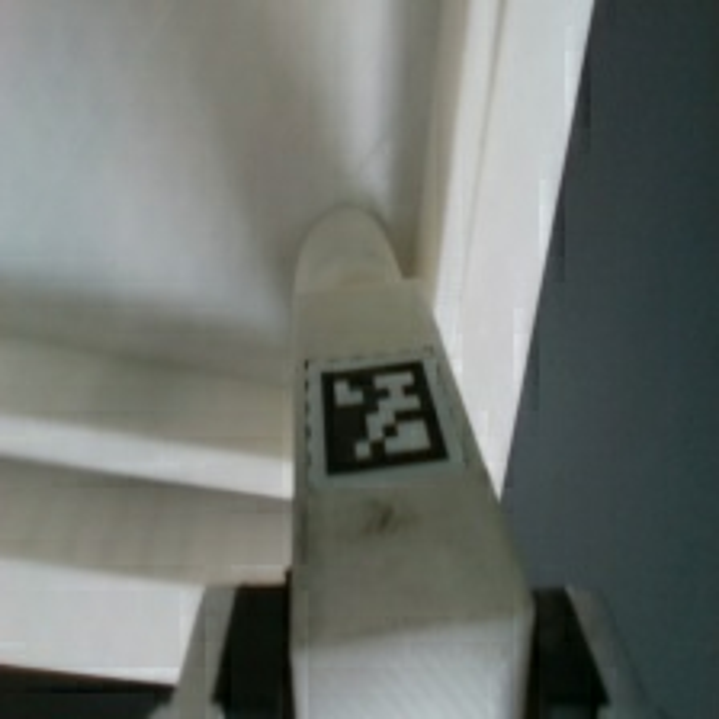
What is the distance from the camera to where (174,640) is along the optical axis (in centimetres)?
14.8

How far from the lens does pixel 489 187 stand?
0.125 metres

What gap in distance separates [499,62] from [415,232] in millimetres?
43

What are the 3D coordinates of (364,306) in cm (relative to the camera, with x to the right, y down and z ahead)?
(0.0, -0.6, 10.6)

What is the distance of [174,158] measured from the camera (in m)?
0.140

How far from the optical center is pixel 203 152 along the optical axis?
0.463 feet

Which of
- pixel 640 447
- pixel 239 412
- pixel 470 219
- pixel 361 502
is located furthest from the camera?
pixel 640 447

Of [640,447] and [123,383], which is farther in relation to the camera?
[640,447]

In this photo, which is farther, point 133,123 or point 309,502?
point 133,123

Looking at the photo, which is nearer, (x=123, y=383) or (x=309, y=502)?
(x=309, y=502)

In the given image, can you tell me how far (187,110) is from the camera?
0.138 m

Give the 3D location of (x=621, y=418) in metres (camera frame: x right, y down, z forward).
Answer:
(0.092, 0.013, 0.183)

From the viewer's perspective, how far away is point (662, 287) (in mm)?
172

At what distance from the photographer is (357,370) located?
0.090 metres

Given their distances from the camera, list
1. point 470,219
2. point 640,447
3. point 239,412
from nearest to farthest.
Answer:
point 470,219 → point 239,412 → point 640,447

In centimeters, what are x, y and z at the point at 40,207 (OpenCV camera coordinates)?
(-8.9, -2.3, 13.9)

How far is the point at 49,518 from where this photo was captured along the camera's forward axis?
0.141 meters

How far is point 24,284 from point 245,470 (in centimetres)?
7.0

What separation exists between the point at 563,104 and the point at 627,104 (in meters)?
0.047

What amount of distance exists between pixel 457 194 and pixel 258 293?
6.3 cm

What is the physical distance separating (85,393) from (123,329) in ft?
0.051

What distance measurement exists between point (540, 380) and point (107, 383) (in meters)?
0.137

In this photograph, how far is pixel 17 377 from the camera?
137 millimetres
